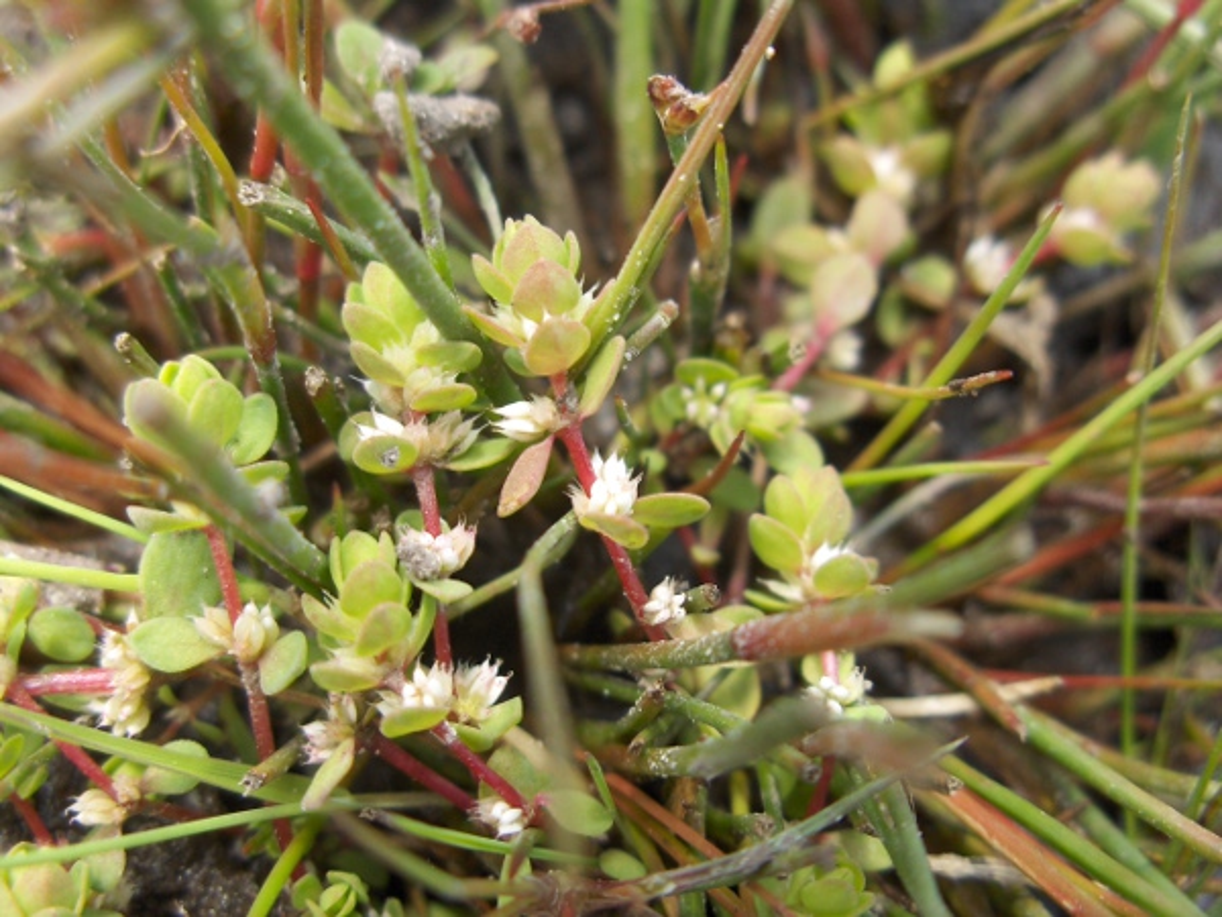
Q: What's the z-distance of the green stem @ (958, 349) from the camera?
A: That's 101mm.
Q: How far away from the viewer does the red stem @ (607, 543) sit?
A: Roughly 89mm.
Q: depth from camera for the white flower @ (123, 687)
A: Depth: 88mm.
